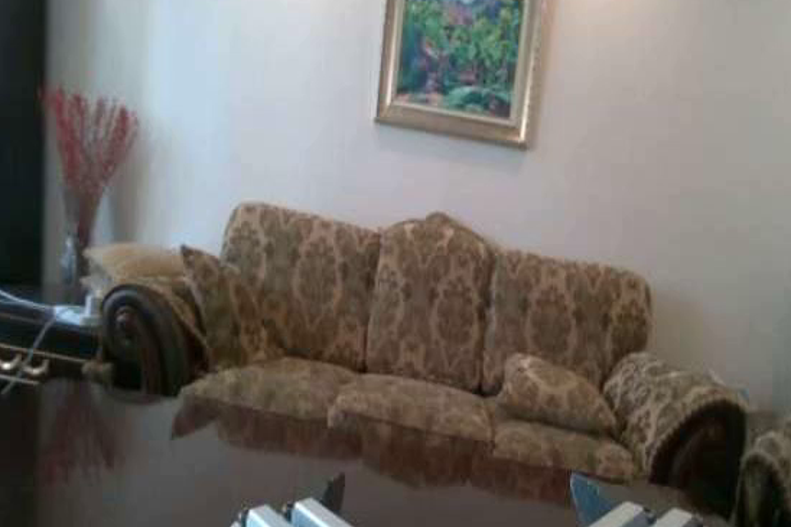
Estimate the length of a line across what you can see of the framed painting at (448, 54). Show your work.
Physical size: about 81.1 cm
Edge pixels: (382, 49), (539, 63)
Size in the image = sqrt((539 - 382)^2 + (63 - 49)^2) = 158 px
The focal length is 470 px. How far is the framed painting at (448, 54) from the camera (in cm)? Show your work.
Depth = focal length * physical size / size in the image = 470 * 81.1 / 158 = 241.2 cm
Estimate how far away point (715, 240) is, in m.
2.427
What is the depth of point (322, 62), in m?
2.484
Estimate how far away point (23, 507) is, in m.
0.707
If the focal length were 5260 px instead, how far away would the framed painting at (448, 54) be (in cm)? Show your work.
Depth = focal length * physical size / size in the image = 5260 * 81.1 / 158 = 2699.9 cm
